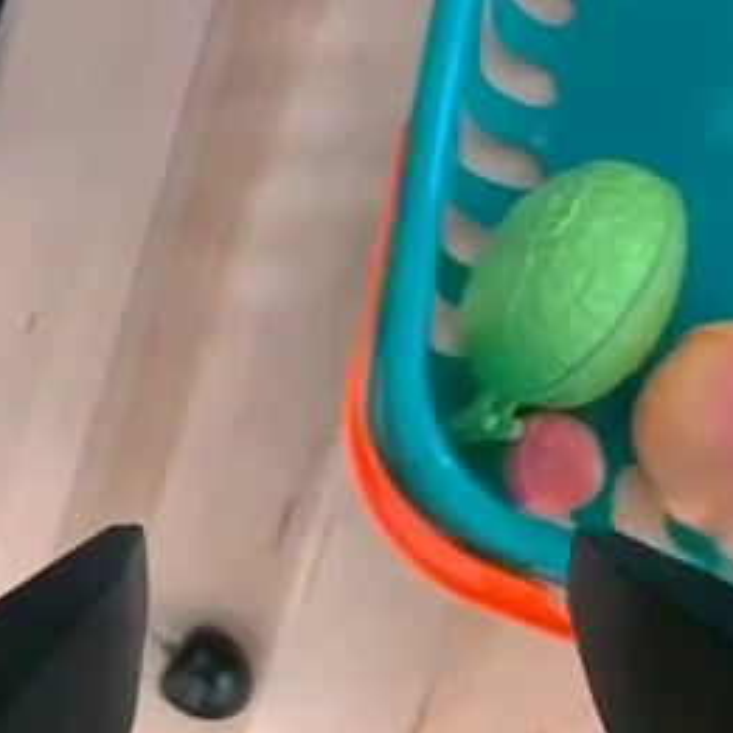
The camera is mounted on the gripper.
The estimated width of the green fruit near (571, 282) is 5 centimeters.
